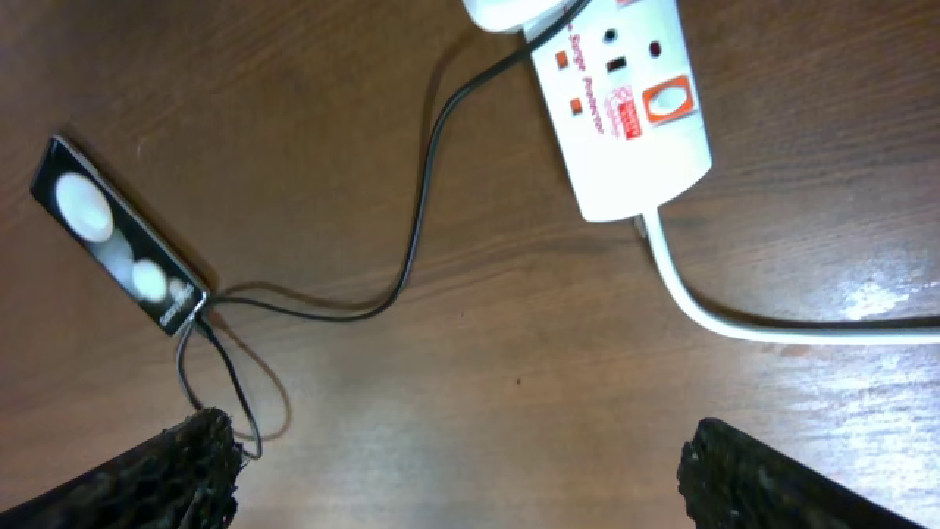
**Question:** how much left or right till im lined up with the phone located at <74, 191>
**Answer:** Maybe 31.0 centimetres left.

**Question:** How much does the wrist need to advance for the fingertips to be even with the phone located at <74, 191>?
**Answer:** 28.7 centimetres along the approach axis.

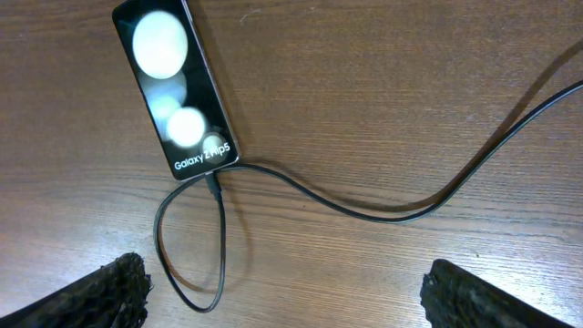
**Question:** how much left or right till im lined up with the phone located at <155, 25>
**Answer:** Maybe 11.8 centimetres left.

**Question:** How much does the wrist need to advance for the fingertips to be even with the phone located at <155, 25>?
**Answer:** 20.9 centimetres along the approach axis.

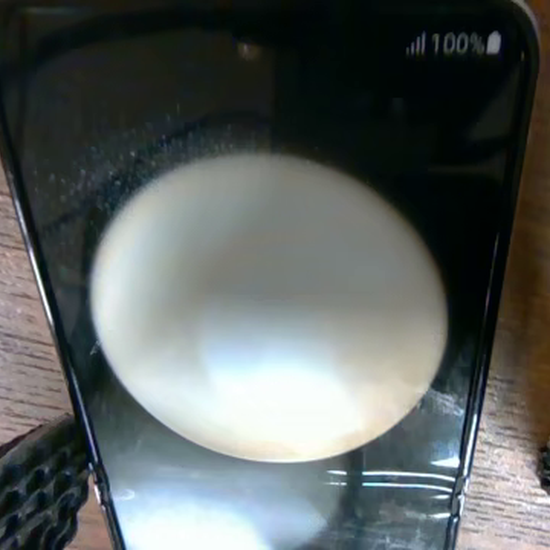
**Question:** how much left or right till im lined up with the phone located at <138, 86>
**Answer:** Maybe 2.6 centimetres left.

